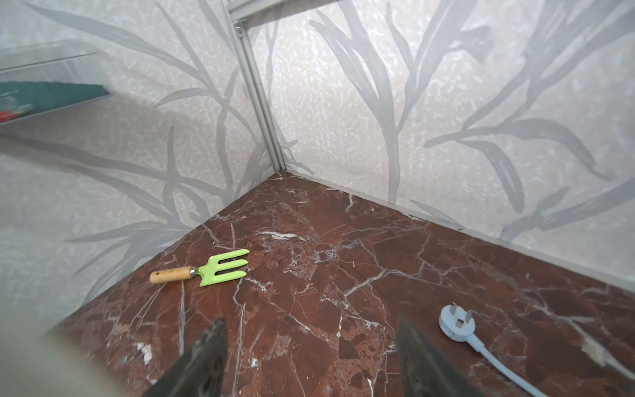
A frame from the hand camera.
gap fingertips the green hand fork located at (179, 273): 0.434 metres
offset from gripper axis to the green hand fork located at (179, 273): left: 0.258 metres; down: 0.227 metres
